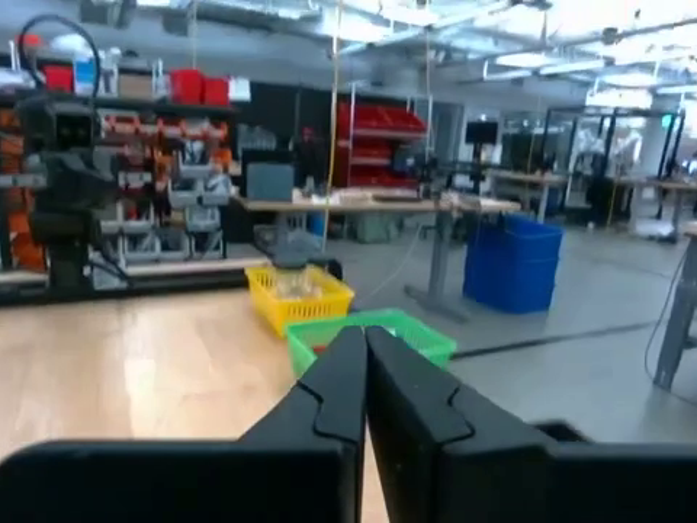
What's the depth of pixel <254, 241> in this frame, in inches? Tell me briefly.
Pixel <254, 241> has a depth from the camera of 152.4 inches.
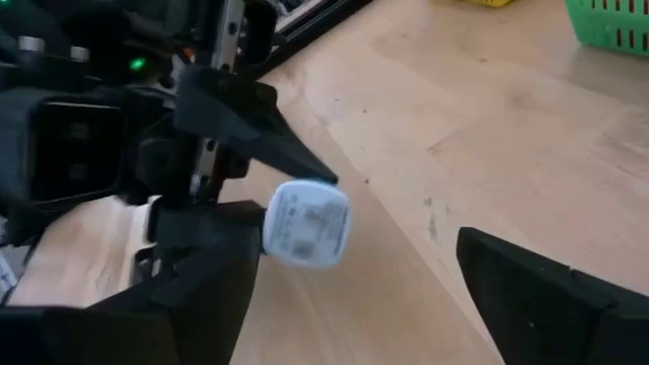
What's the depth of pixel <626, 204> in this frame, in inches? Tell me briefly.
Pixel <626, 204> has a depth from the camera of 5.8 inches.
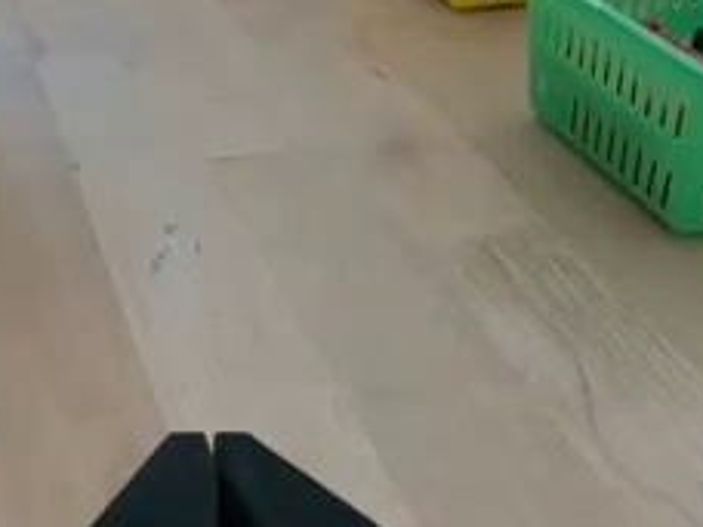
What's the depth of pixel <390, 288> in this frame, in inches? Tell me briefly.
Pixel <390, 288> has a depth from the camera of 11.9 inches.
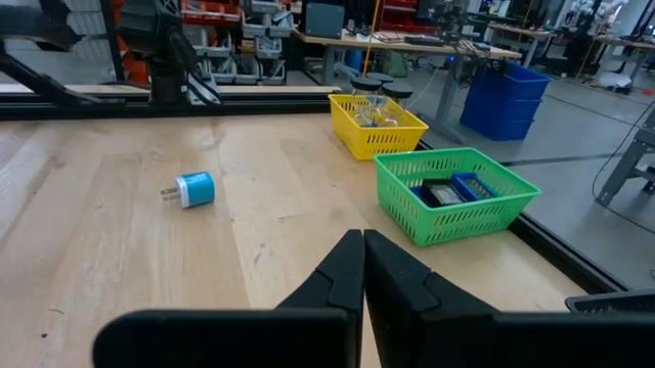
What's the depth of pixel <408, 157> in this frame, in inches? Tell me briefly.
Pixel <408, 157> has a depth from the camera of 15.6 inches.
